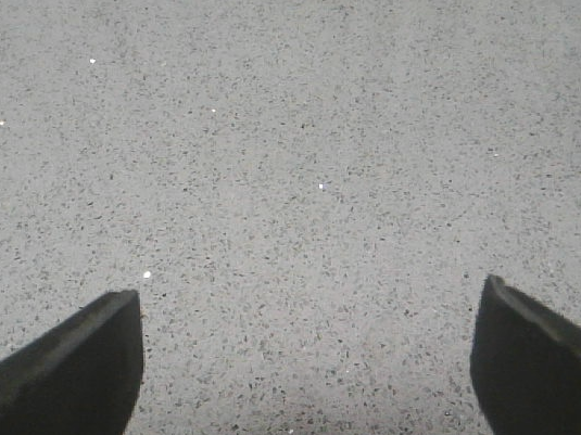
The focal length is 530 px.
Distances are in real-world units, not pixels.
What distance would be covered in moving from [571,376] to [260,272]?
22.9 cm

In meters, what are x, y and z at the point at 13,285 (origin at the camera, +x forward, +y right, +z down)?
(0.302, -0.152, 0.037)

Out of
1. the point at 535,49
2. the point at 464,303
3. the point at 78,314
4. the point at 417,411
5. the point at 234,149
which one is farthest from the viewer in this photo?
the point at 535,49

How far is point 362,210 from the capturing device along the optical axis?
319 millimetres

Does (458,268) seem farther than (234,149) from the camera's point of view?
No

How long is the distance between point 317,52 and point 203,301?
0.208 m

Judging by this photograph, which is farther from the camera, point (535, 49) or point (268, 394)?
point (535, 49)

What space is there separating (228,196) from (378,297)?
0.110m

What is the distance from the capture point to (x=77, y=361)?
8.4 cm

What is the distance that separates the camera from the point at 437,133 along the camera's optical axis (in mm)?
348

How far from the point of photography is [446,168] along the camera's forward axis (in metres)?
0.332

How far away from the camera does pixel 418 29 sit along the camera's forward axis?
1.325 ft

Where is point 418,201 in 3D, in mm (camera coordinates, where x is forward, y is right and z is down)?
(321, 78, -10)

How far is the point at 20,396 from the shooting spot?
0.070 m

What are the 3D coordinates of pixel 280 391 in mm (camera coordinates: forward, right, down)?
(265, -5, 85)

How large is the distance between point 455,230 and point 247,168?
13.3cm

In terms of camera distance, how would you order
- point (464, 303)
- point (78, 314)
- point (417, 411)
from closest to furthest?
point (78, 314) < point (417, 411) < point (464, 303)

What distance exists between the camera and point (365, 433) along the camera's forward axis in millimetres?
254

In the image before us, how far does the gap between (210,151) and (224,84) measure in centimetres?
6.2

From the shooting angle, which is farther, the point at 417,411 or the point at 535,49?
the point at 535,49

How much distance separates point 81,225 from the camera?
32.2cm

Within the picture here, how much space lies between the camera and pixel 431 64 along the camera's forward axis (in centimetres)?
38.3

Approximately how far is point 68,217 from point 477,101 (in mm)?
275
